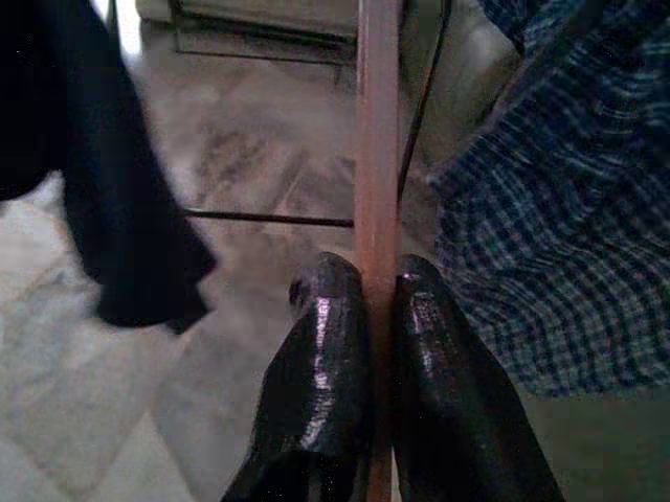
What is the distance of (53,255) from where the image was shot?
810 millimetres

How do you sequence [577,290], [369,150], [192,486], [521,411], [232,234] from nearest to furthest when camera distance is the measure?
[521,411], [369,150], [577,290], [192,486], [232,234]

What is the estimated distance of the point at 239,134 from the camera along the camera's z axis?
1.118 meters

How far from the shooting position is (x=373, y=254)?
0.083 metres

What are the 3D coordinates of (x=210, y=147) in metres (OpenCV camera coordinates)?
(-0.310, -0.245, 1.061)

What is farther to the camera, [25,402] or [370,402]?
[25,402]

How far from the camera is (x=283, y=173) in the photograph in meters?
1.061

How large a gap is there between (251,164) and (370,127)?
1.006 metres

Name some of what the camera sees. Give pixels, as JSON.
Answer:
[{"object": "pale pink plastic hanger", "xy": [377, 158]}]

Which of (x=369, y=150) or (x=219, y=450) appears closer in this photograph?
(x=369, y=150)

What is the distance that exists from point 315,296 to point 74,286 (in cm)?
85.6

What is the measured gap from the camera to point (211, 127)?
1.111 metres

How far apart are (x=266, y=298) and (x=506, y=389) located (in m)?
0.799

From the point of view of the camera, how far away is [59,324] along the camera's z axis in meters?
0.735

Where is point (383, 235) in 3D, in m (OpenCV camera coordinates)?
(0.010, -0.002, 0.084)

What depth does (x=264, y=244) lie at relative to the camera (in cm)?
91.4

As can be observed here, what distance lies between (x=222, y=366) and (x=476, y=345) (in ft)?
2.428

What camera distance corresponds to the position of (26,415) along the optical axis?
64.5 centimetres
